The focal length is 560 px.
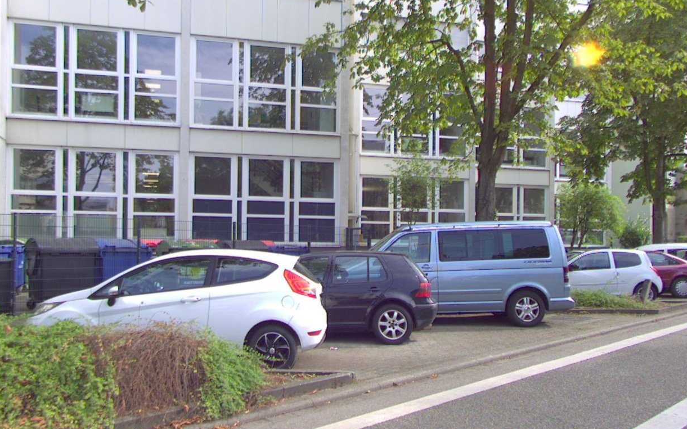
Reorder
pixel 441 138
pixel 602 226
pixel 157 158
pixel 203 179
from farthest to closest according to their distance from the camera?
1. pixel 602 226
2. pixel 441 138
3. pixel 203 179
4. pixel 157 158

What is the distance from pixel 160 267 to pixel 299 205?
11.3m

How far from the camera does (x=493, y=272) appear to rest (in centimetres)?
1096

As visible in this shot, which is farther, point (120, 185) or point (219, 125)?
point (219, 125)

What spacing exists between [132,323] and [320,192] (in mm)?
14978

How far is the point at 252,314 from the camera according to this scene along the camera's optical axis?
647cm

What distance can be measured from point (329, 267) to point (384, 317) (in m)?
1.30

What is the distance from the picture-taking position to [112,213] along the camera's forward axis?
55.5 ft

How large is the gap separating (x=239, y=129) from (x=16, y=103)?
7.33 metres

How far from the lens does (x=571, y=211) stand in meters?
30.6

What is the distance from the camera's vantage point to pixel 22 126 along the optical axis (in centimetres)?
1599

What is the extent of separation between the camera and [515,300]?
35.8 feet

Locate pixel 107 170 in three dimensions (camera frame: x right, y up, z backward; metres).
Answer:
(-9.43, 1.73, -21.47)

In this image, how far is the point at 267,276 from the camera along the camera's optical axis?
6.65 m

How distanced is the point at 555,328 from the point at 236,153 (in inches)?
450

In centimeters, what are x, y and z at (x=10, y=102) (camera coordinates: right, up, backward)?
(-1006, 330, -1600)

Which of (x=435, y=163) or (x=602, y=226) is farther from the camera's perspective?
(x=602, y=226)

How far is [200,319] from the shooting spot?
21.1 ft

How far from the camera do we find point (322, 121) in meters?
19.6

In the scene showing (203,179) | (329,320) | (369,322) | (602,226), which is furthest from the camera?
(602,226)

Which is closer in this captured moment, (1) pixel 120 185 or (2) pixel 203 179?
(1) pixel 120 185

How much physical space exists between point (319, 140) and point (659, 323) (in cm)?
1125

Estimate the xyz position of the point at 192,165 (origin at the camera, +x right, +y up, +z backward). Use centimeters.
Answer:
(-492, 156, -1774)
